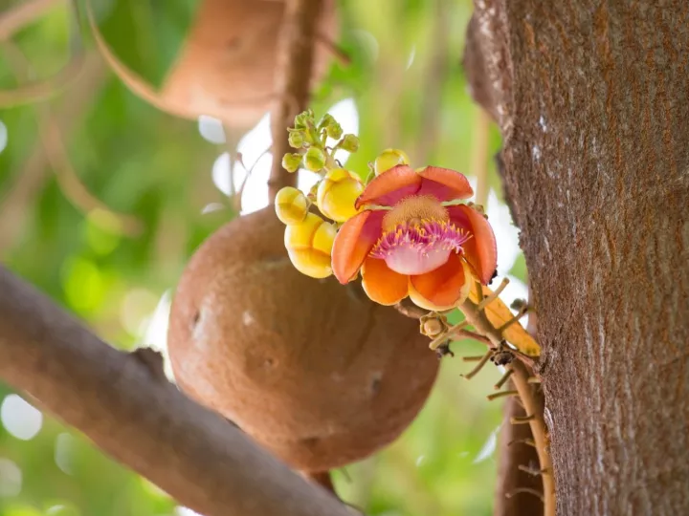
Q1. Is the round brown fruit at x=293, y=351 nearer to the camera than the flower petal at x=477, y=242, or the other way round?
A1. the flower petal

Q2. What's the camera's distance to the pink flower center? Use centimeters.
A2. 84.0 centimeters

Q3. Can you tell how far the unopened bud cluster at x=323, y=192 is from the camera? Use centimeters.
A3. 85.7 centimeters

Q4. Work out how far the round brown fruit at x=293, y=351 is from the orange and pink flower at x=416, y=239. Use centimeters.
A4. 24.0 centimeters

Q5. Verify: the orange and pink flower has smaller depth from the camera than the surface at x=405, y=380. Reply YES or NO.
A5. YES

